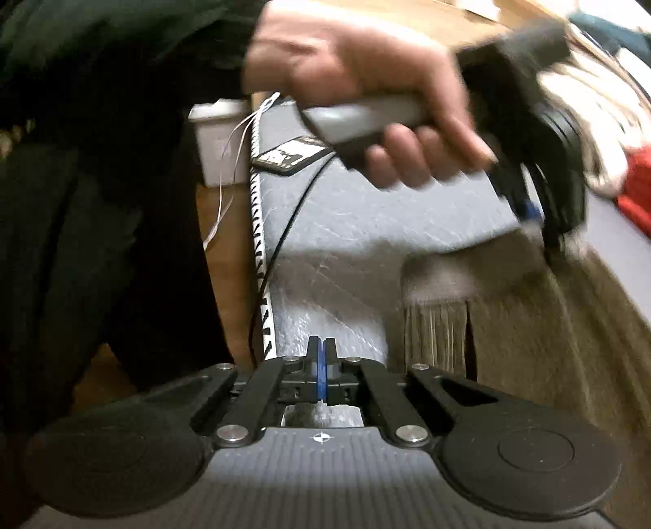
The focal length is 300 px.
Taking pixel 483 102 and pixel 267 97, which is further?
pixel 267 97

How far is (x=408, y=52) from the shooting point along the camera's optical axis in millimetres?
146

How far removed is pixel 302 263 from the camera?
34.5cm

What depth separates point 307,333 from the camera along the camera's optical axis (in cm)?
27.7

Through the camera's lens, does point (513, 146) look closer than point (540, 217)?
Yes

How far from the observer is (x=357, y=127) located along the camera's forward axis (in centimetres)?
17.9

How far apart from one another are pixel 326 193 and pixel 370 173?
0.877 ft

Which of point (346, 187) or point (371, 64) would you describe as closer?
point (371, 64)

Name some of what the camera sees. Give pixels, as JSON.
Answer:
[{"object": "olive corduroy pants", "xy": [528, 325]}]

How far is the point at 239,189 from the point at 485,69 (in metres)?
1.125

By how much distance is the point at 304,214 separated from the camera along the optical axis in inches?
16.33

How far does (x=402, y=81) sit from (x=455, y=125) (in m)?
0.044

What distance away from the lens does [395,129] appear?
0.577ft

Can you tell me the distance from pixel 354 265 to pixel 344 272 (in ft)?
0.052

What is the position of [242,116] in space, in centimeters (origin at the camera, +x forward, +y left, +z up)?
(99.0, 28.7, 57.3)

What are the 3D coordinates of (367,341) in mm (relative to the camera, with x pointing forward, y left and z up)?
(272, -42, -62)

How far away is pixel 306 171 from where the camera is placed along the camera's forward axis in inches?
19.72

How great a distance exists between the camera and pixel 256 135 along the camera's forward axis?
64.2 cm
